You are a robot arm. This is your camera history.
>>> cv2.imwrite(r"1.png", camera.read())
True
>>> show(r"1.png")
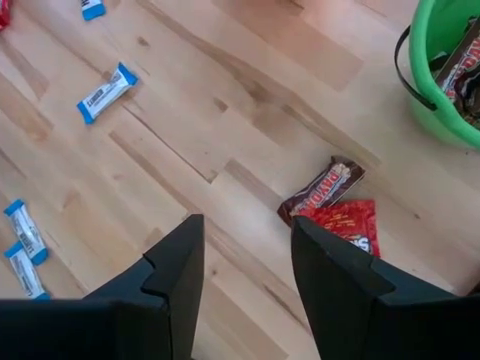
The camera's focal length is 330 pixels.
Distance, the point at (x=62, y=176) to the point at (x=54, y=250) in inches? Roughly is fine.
4
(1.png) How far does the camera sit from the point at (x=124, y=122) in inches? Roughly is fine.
17
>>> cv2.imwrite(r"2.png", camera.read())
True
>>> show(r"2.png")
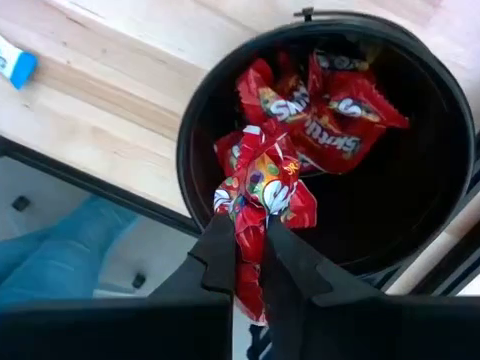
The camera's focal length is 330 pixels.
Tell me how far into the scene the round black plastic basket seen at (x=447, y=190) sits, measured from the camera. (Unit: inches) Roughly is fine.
7
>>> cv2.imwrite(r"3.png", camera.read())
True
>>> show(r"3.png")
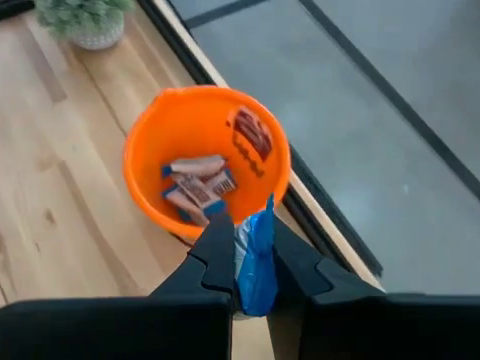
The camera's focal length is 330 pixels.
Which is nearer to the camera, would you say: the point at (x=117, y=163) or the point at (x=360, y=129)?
point at (x=117, y=163)
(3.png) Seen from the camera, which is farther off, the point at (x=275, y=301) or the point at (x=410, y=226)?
point at (x=410, y=226)
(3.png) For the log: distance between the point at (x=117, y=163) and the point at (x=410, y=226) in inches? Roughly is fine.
51
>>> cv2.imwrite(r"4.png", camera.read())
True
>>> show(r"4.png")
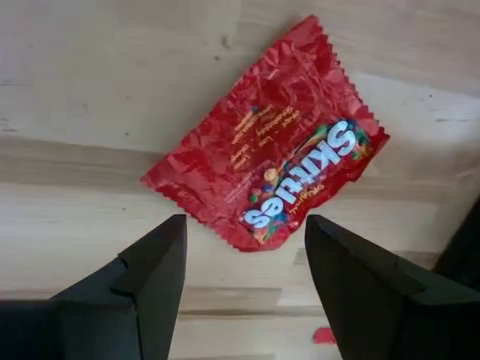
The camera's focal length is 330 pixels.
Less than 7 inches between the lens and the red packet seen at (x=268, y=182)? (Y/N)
Y.
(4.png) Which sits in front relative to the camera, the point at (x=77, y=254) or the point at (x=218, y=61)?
point at (x=218, y=61)
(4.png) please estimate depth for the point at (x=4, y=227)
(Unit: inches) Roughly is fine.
5
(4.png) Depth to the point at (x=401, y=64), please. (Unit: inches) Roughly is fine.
5
